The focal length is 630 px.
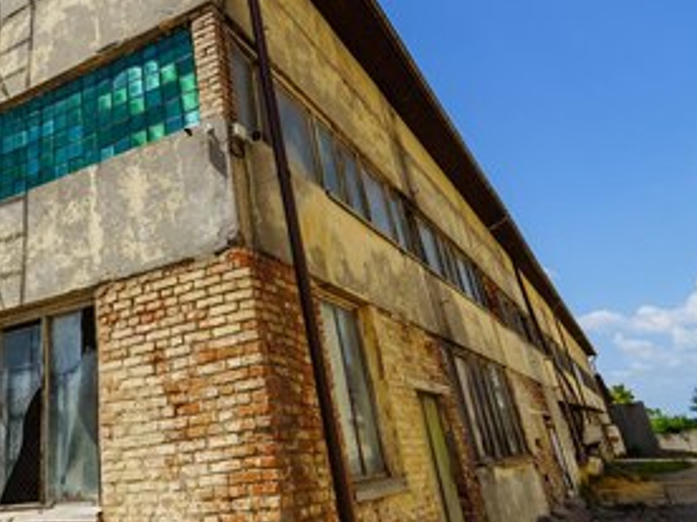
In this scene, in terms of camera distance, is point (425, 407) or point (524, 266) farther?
point (524, 266)

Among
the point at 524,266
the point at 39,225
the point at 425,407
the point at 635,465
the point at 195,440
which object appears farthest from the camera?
the point at 635,465

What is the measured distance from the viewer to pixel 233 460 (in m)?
4.48

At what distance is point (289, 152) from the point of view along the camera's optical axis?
6317 millimetres

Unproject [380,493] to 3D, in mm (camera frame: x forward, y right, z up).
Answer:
(6167, 183, -1976)

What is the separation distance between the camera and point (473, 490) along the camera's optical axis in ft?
29.7

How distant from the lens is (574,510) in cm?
1547

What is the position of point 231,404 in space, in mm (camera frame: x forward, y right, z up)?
(4541, -843, -985)

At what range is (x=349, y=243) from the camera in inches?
279

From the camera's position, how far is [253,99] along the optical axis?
584cm

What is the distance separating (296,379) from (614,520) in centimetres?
1181

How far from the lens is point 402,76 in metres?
10.9

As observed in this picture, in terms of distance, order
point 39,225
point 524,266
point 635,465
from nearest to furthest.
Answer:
point 39,225 → point 524,266 → point 635,465

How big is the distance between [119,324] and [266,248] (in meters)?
1.33

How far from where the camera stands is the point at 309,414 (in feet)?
16.5

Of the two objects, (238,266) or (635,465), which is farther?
(635,465)

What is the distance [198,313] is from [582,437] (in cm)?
2110

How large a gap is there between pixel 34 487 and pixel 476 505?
5.66 meters

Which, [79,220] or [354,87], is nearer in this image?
[79,220]

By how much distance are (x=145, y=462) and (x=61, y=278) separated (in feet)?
5.61

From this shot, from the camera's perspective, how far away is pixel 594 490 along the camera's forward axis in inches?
819

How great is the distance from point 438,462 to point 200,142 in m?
5.22

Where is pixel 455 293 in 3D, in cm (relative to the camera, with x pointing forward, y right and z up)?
(1181, 167, -47)
